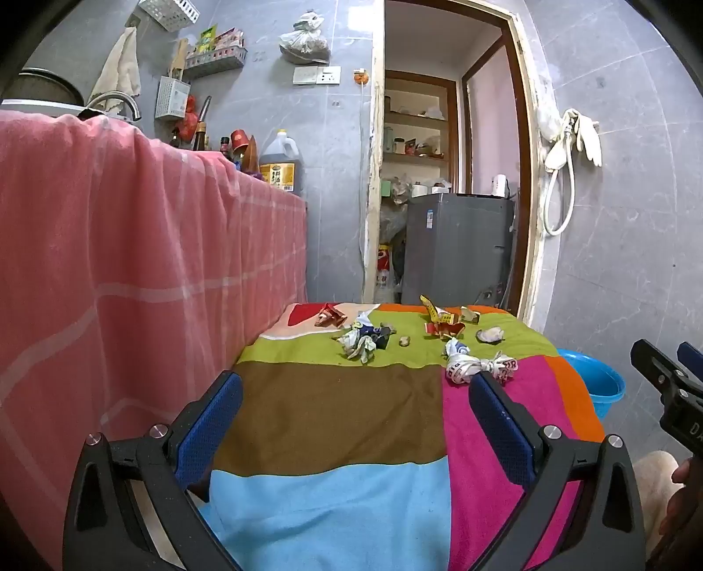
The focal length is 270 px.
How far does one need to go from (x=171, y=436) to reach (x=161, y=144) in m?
0.19

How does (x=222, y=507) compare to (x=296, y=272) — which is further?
(x=296, y=272)

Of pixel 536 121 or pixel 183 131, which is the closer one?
pixel 183 131

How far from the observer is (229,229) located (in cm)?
26.2

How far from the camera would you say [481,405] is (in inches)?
3.72

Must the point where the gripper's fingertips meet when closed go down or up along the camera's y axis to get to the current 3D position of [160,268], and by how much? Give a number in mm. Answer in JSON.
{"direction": "up", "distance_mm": 54}

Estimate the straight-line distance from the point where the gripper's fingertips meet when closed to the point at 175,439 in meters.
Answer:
0.09

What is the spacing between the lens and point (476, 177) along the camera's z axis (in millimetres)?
1737

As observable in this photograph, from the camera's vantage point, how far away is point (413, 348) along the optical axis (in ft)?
1.29

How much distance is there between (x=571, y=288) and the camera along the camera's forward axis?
839 millimetres

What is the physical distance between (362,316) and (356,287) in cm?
48.9

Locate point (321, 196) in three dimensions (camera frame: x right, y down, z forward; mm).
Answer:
(-105, -333, 855)

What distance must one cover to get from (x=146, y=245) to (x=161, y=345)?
2.82 inches

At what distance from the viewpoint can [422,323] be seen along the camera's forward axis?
0.49 m

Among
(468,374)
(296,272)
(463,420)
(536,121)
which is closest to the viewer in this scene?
(463,420)

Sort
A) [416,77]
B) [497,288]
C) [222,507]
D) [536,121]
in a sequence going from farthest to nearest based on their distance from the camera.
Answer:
[416,77]
[497,288]
[536,121]
[222,507]

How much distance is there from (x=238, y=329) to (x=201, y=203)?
0.17 meters

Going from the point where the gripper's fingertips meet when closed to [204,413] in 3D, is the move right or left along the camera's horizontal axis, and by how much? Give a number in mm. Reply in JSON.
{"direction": "left", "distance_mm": 51}

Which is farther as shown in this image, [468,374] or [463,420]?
[468,374]

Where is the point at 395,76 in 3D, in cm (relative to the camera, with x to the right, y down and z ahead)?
(35.6, -186.6, 170.1)

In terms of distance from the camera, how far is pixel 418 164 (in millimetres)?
2054

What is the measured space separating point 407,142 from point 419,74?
0.69m

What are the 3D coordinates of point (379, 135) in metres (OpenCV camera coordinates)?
(0.091, -0.560, 0.818)

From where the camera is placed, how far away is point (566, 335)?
0.85 metres

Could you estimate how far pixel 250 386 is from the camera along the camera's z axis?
0.27 metres

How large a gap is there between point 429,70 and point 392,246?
1.68m

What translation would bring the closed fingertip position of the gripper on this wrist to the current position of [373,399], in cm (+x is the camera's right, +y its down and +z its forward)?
(2.1, 7.2, 13.2)
